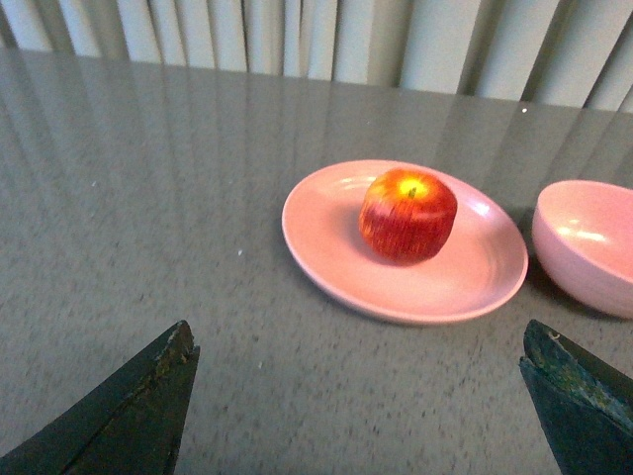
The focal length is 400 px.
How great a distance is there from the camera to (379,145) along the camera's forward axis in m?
0.49

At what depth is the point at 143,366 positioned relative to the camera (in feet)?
0.26

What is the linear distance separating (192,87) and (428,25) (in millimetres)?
368

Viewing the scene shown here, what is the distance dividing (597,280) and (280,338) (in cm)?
21.2

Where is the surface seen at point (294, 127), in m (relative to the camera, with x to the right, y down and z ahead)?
(-0.028, -0.150, 0.512)

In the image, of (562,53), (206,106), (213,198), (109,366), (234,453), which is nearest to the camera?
(234,453)

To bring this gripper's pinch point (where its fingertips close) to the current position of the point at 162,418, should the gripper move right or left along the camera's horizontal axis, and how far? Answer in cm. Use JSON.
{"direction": "left", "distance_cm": 4.1}

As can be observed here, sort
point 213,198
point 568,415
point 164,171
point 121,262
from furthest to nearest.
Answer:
1. point 164,171
2. point 213,198
3. point 121,262
4. point 568,415

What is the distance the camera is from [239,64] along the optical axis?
0.65m

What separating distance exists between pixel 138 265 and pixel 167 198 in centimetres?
9.2

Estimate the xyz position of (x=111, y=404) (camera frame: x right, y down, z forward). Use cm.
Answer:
(-3.7, 2.9, 7.0)

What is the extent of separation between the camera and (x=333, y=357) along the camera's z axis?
251 millimetres

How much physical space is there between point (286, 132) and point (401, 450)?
0.39 metres

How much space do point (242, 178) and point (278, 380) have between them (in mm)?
231

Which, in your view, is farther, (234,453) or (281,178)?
(281,178)

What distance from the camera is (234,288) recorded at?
0.948ft

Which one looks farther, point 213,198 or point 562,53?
point 562,53

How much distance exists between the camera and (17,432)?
7.97 inches

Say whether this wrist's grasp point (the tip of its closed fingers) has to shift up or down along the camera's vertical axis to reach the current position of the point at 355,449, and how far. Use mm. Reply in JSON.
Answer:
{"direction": "down", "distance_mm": 88}

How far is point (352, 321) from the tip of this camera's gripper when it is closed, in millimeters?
176

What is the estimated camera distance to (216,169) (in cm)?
41.5

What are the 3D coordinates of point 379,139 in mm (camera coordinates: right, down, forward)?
(81, -133, 506)

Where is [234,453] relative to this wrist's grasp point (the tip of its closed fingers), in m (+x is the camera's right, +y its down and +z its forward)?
(-0.051, 0.087, 0.101)

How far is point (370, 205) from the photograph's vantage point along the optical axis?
287mm

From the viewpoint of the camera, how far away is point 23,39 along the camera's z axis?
2.131 feet

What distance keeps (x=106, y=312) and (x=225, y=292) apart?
7.9 cm

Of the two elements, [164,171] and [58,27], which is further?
[58,27]
